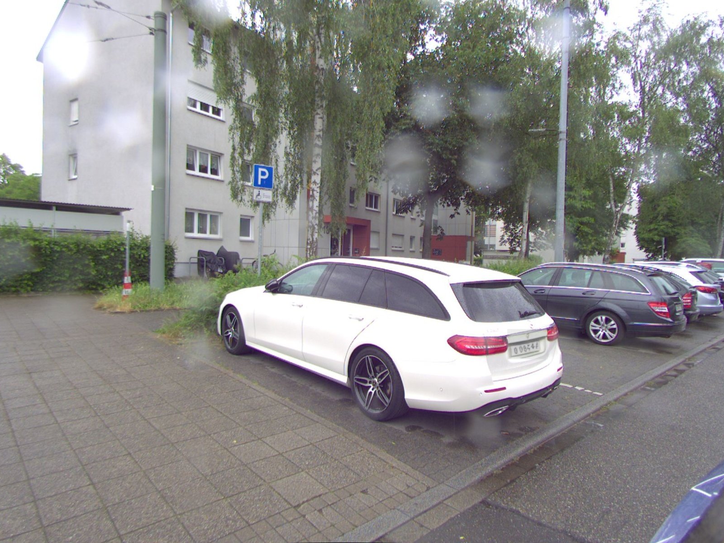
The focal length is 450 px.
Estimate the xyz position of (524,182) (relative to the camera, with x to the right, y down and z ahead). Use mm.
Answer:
(7170, -3807, 20087)

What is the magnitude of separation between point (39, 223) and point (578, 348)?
13.5 metres

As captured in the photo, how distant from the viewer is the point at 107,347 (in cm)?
619

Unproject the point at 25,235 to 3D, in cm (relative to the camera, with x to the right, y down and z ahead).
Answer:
(-866, -91, 1122)

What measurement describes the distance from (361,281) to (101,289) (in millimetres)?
8227

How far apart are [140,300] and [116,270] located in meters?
3.74

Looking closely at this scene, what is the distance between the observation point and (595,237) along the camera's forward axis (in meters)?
49.5

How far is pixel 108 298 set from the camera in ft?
31.3

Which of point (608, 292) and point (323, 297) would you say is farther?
point (608, 292)

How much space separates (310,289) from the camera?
5.21 meters

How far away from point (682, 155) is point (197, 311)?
100ft

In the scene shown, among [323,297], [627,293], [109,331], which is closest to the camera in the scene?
[323,297]

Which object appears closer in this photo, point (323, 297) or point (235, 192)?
point (323, 297)

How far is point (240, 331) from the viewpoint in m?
6.21

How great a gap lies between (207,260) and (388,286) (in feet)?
52.1

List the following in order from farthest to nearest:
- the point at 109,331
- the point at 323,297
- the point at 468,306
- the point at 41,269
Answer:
the point at 41,269, the point at 109,331, the point at 323,297, the point at 468,306

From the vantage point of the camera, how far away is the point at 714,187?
28939 millimetres

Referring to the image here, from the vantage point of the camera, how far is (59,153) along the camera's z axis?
22482 millimetres

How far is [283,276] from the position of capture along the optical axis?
5.78m

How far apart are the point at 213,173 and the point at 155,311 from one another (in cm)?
1406

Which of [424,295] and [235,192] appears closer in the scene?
[424,295]

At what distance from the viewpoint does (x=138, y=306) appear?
928 cm

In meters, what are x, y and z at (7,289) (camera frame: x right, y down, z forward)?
(-8.81, 0.44, 10.85)
